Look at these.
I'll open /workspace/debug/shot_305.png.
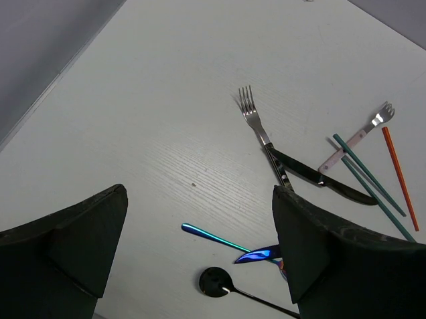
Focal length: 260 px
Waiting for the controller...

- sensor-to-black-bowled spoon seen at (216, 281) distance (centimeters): 35.4
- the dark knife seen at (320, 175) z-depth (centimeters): 42.8
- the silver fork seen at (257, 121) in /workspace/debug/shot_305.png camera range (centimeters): 43.2
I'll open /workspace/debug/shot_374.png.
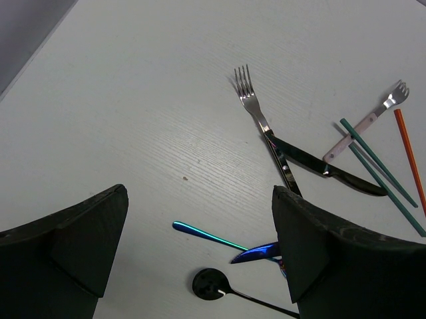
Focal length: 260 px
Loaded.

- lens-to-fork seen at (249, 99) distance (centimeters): 38.2
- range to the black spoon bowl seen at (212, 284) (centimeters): 32.4
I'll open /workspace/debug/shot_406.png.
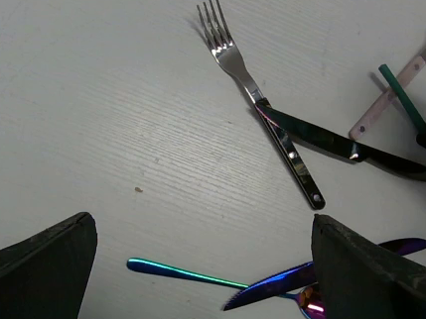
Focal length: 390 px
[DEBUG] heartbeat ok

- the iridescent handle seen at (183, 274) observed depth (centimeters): 33.0
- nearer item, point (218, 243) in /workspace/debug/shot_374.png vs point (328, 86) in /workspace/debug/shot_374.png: point (218, 243) in /workspace/debug/shot_374.png
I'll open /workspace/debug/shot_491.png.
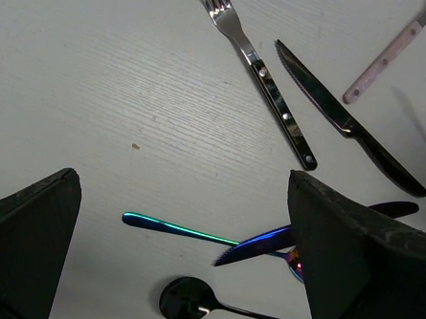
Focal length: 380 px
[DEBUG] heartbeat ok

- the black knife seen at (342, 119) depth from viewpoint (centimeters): 37.0
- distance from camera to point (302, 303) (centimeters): 36.3
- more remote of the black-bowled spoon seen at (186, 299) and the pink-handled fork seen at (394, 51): pink-handled fork
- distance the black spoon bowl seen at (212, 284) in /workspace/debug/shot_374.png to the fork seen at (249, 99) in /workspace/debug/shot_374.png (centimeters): 25.7
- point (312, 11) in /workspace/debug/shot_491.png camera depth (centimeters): 36.9
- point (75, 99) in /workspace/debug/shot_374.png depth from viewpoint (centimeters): 34.1
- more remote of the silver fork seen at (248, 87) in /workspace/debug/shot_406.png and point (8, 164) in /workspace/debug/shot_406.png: silver fork seen at (248, 87) in /workspace/debug/shot_406.png
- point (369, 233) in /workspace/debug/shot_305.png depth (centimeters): 8.0
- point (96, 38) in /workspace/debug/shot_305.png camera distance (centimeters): 41.3
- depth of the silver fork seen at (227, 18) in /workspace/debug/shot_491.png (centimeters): 34.6
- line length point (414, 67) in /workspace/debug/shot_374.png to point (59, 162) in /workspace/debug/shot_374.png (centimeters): 58.3
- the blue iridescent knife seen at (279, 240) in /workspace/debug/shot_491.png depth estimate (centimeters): 35.3
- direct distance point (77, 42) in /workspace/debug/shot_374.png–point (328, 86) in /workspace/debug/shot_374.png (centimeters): 37.8
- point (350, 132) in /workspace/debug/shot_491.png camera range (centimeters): 37.3
